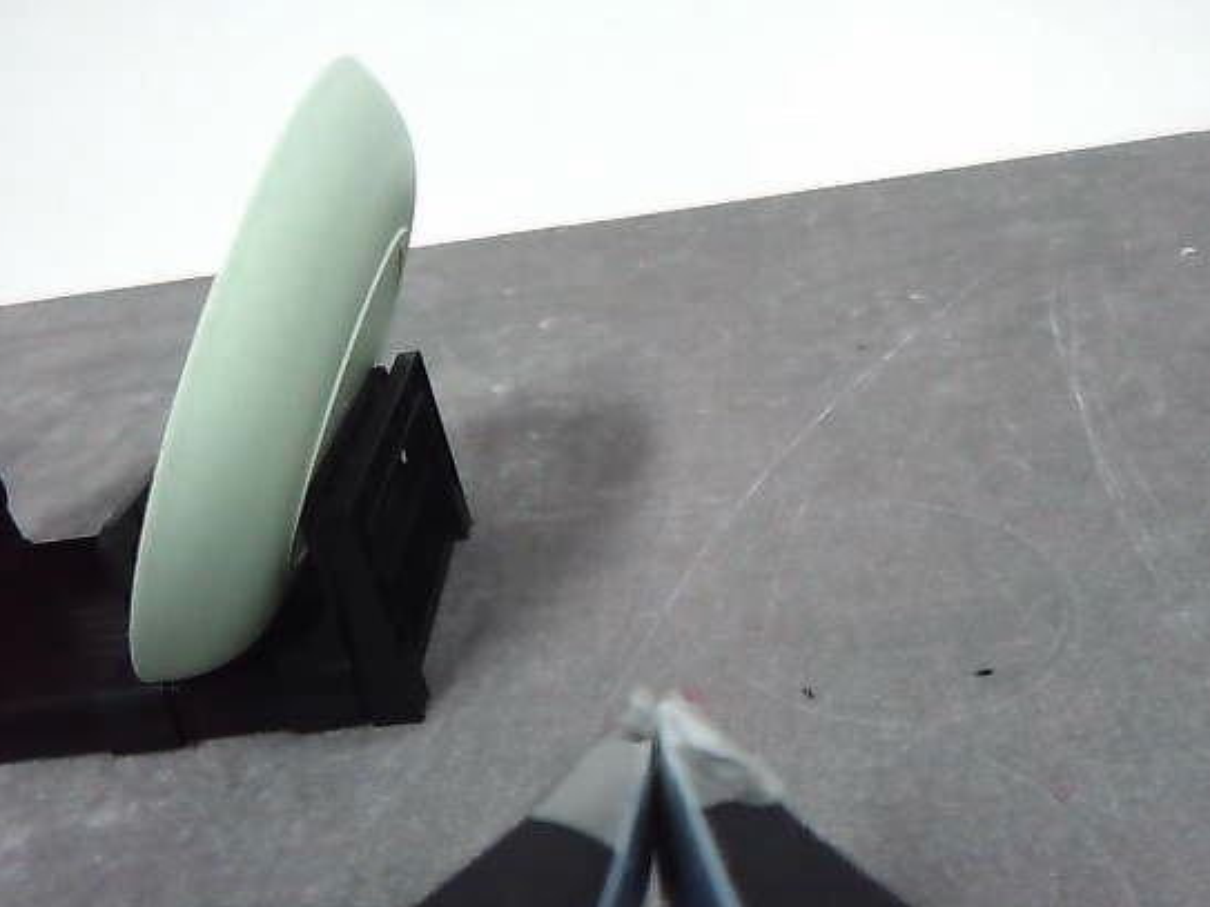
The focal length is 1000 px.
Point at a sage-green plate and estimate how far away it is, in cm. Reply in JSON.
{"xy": [299, 301], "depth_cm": 24.0}
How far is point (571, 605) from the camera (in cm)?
35.8
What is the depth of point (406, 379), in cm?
33.4
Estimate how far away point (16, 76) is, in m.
0.694
